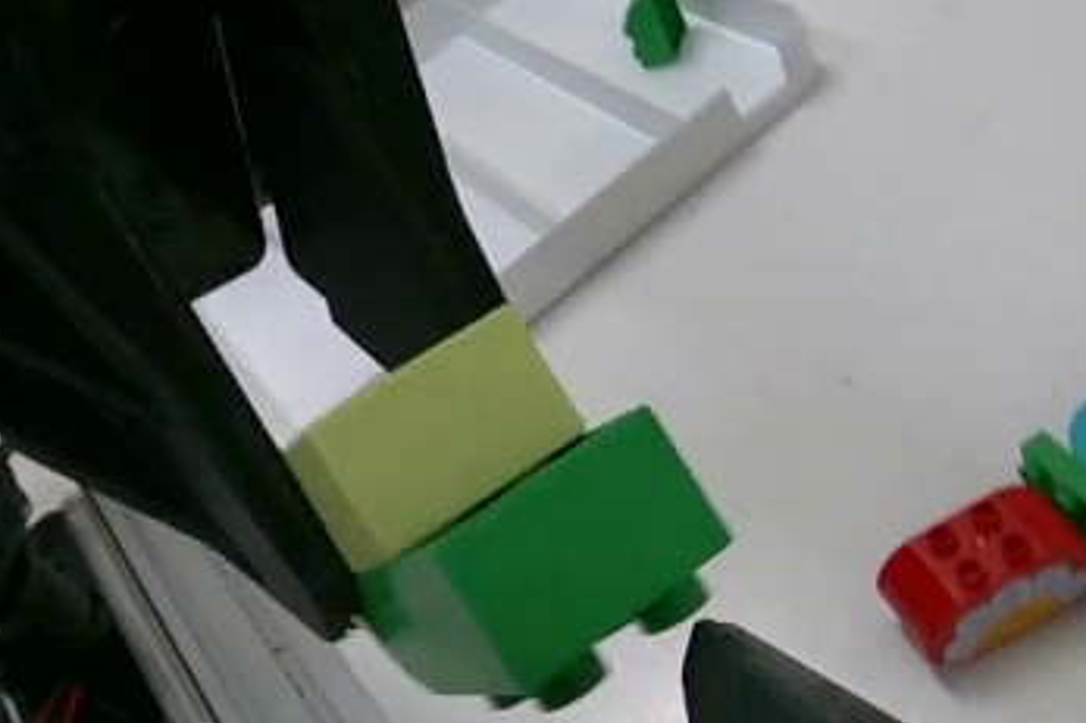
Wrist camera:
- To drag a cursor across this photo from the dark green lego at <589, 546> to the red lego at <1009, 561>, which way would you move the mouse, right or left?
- Right
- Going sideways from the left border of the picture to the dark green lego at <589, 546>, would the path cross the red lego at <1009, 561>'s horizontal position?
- No
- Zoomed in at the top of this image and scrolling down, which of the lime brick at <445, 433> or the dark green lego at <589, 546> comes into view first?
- The lime brick
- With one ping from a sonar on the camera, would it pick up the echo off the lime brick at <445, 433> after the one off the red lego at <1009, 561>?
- No
